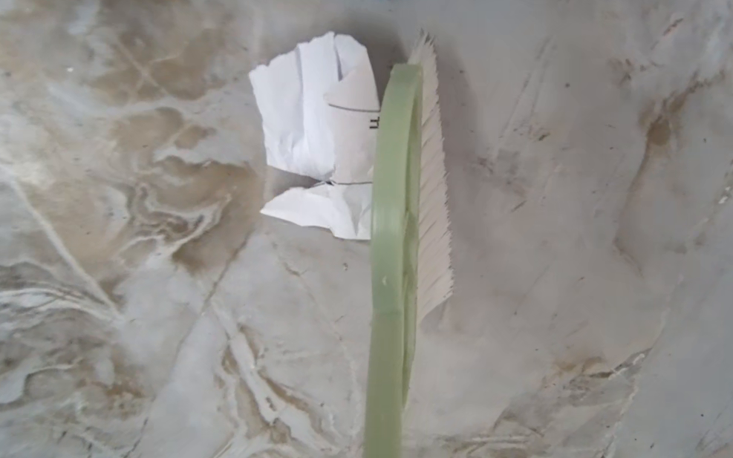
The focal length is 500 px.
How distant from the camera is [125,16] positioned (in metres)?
0.150

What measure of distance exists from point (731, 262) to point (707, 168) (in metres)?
0.068

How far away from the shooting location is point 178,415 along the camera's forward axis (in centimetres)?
21.4

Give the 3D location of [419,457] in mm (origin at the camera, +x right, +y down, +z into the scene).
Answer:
(29, 116, 268)

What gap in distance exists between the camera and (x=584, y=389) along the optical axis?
0.282 metres

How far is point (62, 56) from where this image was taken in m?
0.150

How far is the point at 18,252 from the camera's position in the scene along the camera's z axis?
0.557 feet

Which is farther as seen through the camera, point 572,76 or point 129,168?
point 572,76

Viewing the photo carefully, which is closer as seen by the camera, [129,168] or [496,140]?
[129,168]

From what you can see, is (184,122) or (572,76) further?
(572,76)

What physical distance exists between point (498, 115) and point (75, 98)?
5.75 inches

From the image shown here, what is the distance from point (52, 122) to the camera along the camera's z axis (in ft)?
0.514

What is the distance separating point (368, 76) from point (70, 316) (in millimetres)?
133

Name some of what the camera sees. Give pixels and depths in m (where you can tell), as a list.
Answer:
- crumpled paper scraps (318, 136): 0.173 m
- slim green white-bristled brush (392, 229)

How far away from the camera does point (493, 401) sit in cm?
26.6

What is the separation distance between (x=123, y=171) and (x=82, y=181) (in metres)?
0.013

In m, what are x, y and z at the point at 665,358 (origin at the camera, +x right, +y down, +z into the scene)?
(0.179, 0.073, 0.292)

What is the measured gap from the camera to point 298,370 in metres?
0.221
